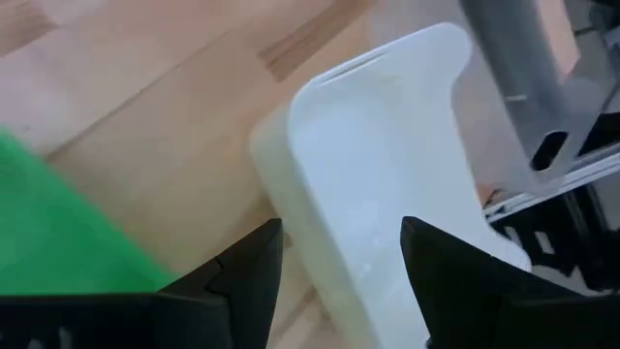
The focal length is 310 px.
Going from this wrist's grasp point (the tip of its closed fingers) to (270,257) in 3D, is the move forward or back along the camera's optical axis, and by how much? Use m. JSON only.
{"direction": "back", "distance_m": 0.025}

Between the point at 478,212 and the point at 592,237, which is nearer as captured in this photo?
the point at 478,212

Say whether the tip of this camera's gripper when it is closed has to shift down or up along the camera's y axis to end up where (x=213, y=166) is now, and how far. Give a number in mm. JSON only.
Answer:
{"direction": "up", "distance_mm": 26}

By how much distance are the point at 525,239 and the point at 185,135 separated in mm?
495

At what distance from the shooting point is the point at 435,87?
19.7cm

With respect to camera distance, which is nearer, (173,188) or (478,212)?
(173,188)

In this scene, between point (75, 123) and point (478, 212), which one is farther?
point (478, 212)

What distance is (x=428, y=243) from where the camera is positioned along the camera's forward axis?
0.085m

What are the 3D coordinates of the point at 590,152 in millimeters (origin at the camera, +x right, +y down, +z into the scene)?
(276, -25, 308)

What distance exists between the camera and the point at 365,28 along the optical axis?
0.249 metres

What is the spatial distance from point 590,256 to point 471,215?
0.358 meters

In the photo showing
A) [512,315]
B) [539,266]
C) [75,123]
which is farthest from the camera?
[539,266]

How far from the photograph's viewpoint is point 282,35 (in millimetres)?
213

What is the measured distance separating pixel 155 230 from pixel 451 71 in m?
0.203

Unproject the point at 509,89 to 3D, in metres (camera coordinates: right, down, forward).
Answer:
(0.204, -0.092, 0.324)

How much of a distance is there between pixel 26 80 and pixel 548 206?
20.59 inches

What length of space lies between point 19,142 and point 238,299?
157mm

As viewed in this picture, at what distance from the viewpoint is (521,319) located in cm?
5.3

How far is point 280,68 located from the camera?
0.213 m

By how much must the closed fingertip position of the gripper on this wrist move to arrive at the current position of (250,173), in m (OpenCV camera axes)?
(-0.051, -0.022, 0.095)

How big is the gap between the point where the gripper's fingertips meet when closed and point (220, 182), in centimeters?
11.0

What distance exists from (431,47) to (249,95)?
11.3 cm

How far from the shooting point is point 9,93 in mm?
145

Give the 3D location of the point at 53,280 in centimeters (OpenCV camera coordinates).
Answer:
(-12.5, 5.0, 15.0)

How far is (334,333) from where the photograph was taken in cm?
24.2

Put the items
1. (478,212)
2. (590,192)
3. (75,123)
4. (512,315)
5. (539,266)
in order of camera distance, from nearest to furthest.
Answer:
(512,315), (75,123), (478,212), (590,192), (539,266)

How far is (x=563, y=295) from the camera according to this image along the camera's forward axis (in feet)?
0.185
